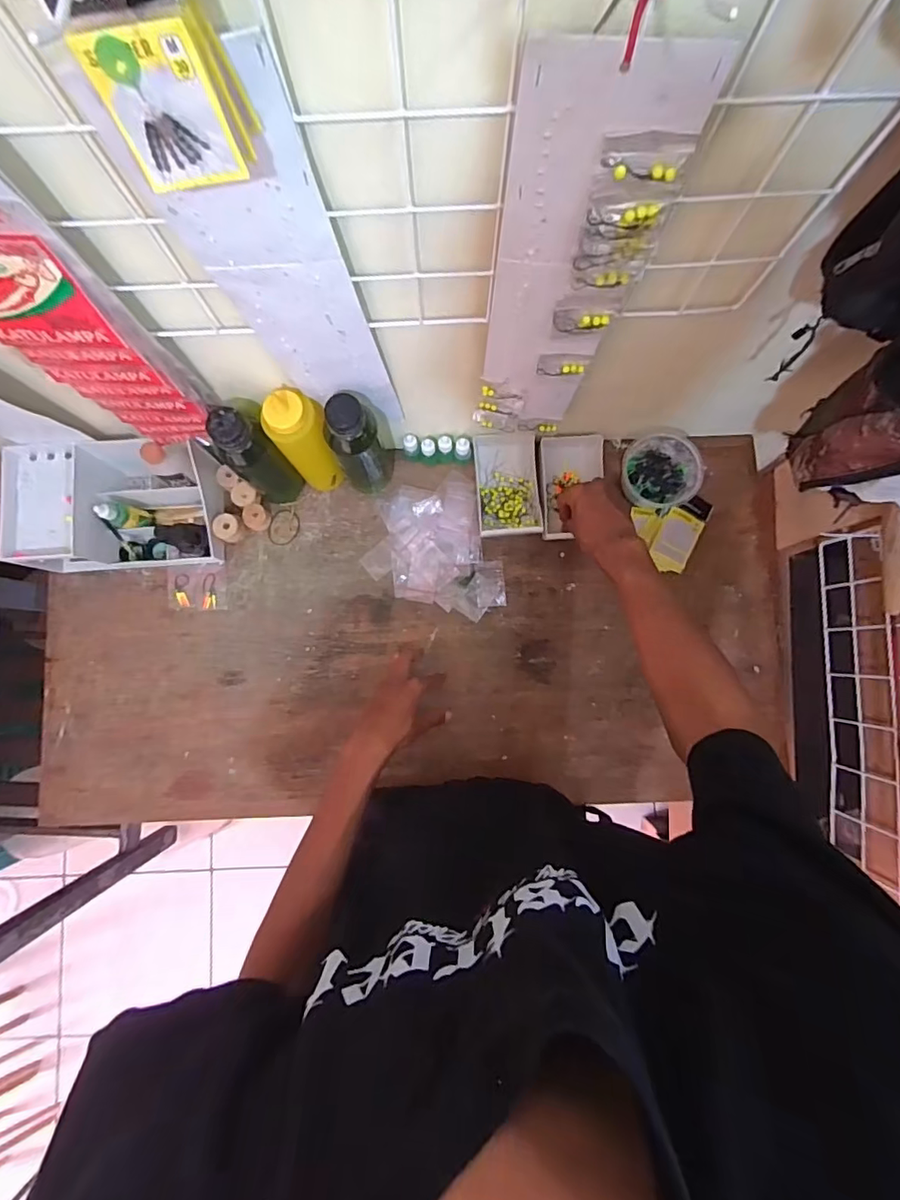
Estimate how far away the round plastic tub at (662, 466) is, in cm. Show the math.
Opposite edges: (620, 471), (704, 471)
Physical span ≈ 11.1 cm
Span in pixels = 704 - 620 = 84 px
Focal length ≈ 520 px
Depth = focal length × physical span / span in pixels = 520 × 11.1 / 84 = 68.7 cm
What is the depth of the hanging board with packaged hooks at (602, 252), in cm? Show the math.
Opposite edges: (595, 35), (547, 429)
Physical span ≈ 32.3 cm
Span in pixels = √((595 - 547)² + (429 - 35)²) = 397 px
Depth = focal length × physical span / span in pixels = 520 × 32.3 / 397 = 42.3 cm
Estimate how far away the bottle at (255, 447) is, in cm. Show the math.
Opposite edges: (217, 405), (286, 504)
Physical span ≈ 14.6 cm
Span in pixels = √((286 - 217)² + (504 - 405)²) = 121 px
Depth = focal length × physical span / span in pixels = 520 × 14.6 / 121 = 62.7 cm
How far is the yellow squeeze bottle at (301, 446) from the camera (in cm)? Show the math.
Opposite edges: (270, 392), (343, 480)
Physical span ≈ 13.9 cm
Span in pixels = √((343 - 270)² + (480 - 392)²) = 114 px
Depth = focal length × physical span / span in pixels = 520 × 13.9 / 114 = 63.4 cm
